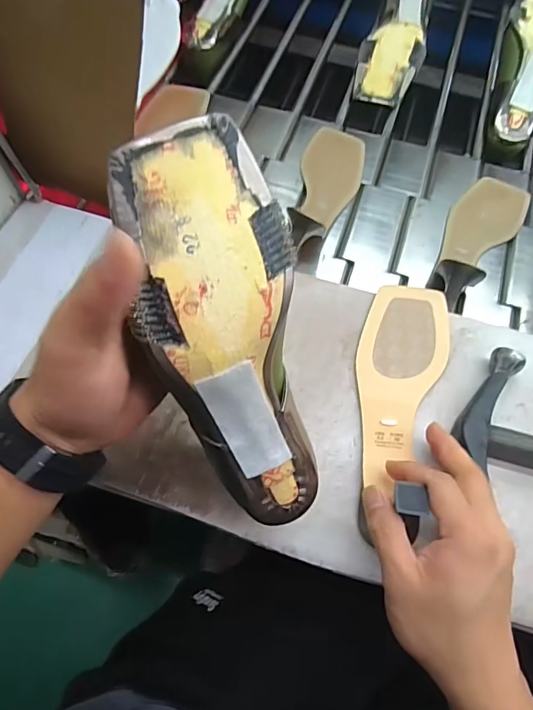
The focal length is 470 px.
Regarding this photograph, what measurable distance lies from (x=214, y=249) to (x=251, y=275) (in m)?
0.02

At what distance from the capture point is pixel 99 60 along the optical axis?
394 mm

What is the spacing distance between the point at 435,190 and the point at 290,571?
48.8 cm

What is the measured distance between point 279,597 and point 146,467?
0.747ft

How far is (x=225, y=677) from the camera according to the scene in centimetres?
45.7

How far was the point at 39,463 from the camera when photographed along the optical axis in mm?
238

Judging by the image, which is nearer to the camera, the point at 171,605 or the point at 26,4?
the point at 26,4

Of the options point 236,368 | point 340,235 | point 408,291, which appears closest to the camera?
point 236,368

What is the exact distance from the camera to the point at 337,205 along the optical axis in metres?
0.58

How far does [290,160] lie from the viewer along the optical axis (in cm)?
62.3

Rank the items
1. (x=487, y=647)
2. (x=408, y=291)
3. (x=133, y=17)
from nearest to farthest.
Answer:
1. (x=487, y=647)
2. (x=133, y=17)
3. (x=408, y=291)

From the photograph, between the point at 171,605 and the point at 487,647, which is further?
the point at 171,605

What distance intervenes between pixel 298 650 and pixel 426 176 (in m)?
0.57

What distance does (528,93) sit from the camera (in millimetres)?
635

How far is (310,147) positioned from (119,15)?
0.30m

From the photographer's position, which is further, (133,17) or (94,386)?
(133,17)

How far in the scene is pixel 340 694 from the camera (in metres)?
0.44

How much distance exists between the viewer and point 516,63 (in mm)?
648

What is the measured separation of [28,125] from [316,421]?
367 millimetres

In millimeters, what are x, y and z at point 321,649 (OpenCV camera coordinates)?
(54, 291, 461)

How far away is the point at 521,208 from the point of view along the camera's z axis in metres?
0.59

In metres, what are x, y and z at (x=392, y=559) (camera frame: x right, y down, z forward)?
(0.082, 0.132, 0.301)

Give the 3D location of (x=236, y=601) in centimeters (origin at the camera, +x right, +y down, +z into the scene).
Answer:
(-3.2, 26.0, 49.2)
